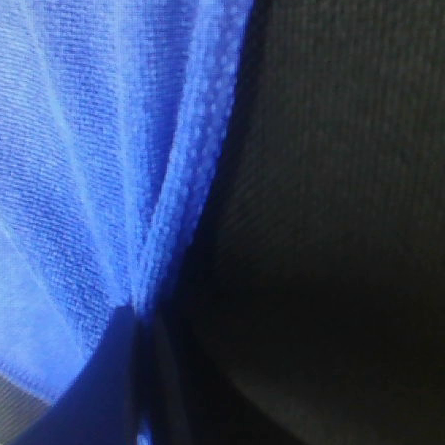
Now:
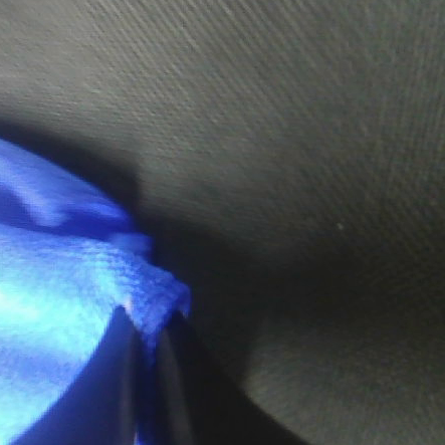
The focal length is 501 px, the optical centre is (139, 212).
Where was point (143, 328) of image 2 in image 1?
on the gripper
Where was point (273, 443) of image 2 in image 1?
on the gripper
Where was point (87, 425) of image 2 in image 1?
on the gripper
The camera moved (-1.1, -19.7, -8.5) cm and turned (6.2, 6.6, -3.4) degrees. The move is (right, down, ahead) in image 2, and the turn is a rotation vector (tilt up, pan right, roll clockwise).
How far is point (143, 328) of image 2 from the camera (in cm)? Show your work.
Same point in image 1: it moves with the camera, so can't triangulate
Estimated depth ≈ 10.5 cm
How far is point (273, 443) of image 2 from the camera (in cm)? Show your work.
Same point in image 1: it moves with the camera, so can't triangulate
Estimated depth ≈ 6.5 cm
